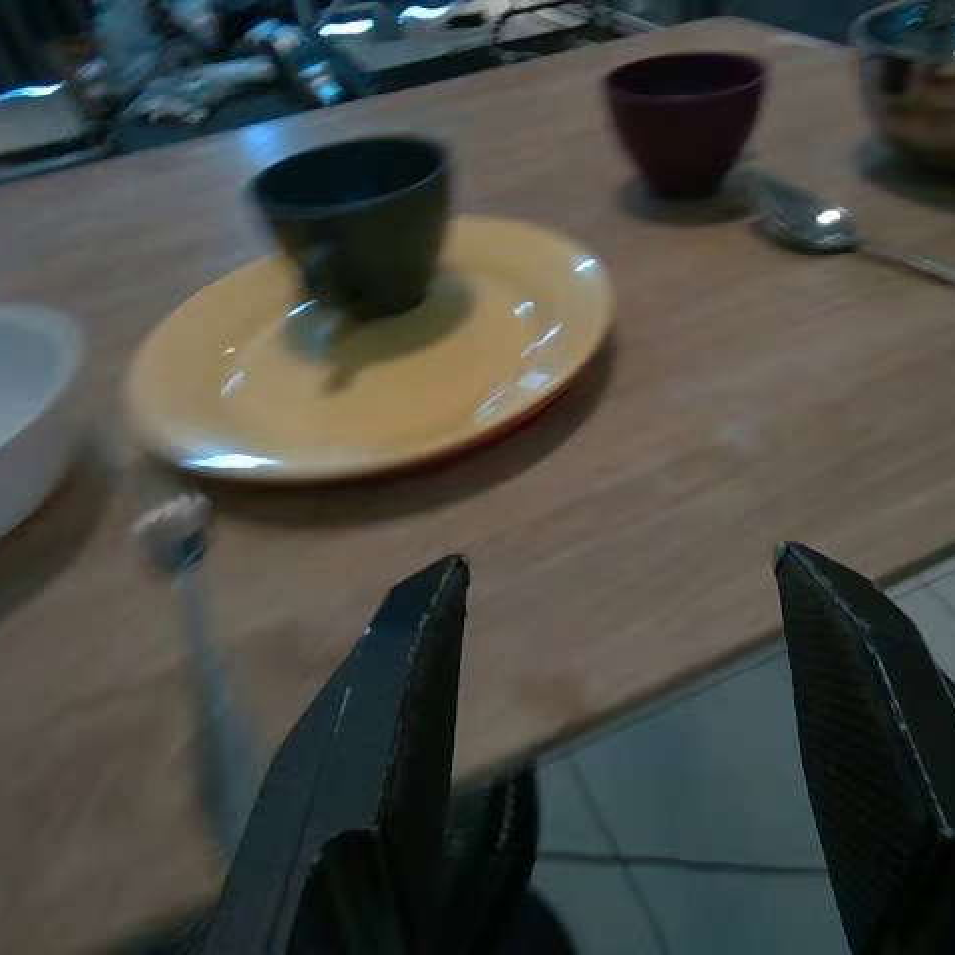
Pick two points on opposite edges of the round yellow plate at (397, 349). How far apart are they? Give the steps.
Actual span ≈ 20.2 cm
Opposite edges: (126, 408), (614, 302)
Span in pixels = √((614 − 126)² + (408 − 302)²) = 499 px
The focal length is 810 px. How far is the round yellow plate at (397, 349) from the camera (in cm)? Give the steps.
Distance = focal length × actual span / span in pixels = 810 × 20.2 / 499 = 32.8 cm
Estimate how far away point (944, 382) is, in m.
0.300
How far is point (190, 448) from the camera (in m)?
0.300
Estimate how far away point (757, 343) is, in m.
0.336
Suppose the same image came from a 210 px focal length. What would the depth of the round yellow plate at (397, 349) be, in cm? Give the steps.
Distance = focal length × actual span / span in pixels = 210 × 20.2 / 499 = 8.5 cm
